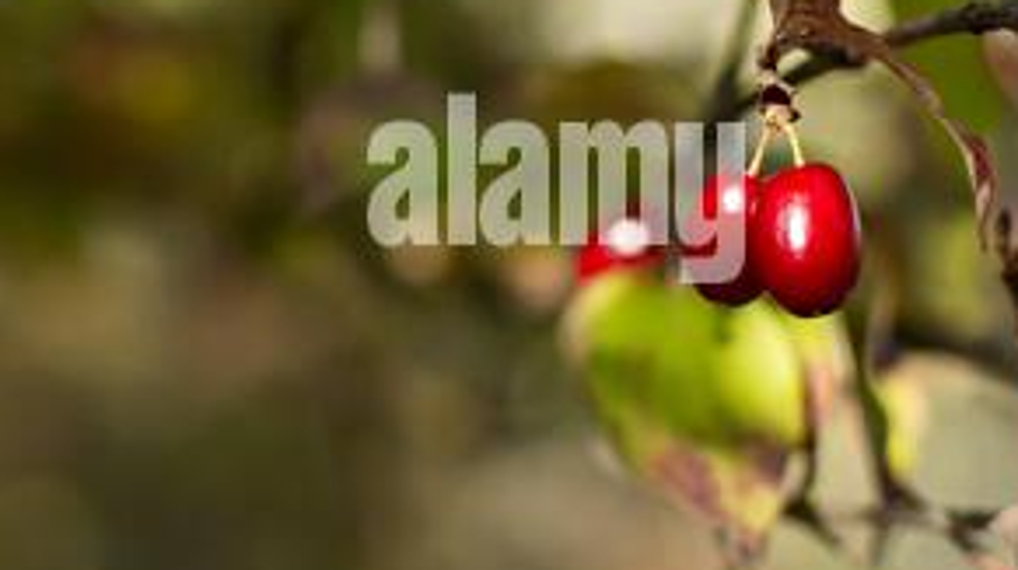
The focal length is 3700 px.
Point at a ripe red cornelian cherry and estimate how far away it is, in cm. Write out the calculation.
Pixel: (806, 239)
Edge pixels: (802, 166), (809, 312)
Span in the image = √((809 − 802)² + (312 − 166)²) = 146 px
Actual span ≈ 1.6 cm
Depth = focal length × actual span ÷ span in the image = 3700 × 1.6 ÷ 146 = 40.5 cm
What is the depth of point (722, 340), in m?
0.49
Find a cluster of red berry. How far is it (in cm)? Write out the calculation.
Pixel: (767, 232)
Edge pixels: (578, 253), (858, 232)
Span in the image = √((858 − 578)² + (253 − 232)²) = 281 px
Actual span ≈ 3.0 cm
Depth = focal length × actual span ÷ span in the image = 3700 × 3.0 ÷ 281 = 39.5 cm
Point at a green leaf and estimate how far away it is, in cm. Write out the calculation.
Pixel: (694, 396)
Edge pixels: (599, 281), (781, 508)
Span in the image = √((781 − 599)² + (508 − 281)²) = 291 px
Actual span ≈ 3.8 cm
Depth = focal length × actual span ÷ span in the image = 3700 × 3.8 ÷ 291 = 48.3 cm
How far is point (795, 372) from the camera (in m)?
0.48
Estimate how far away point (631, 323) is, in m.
0.49
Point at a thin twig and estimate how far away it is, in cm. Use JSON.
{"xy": [932, 526], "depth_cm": 48.4}
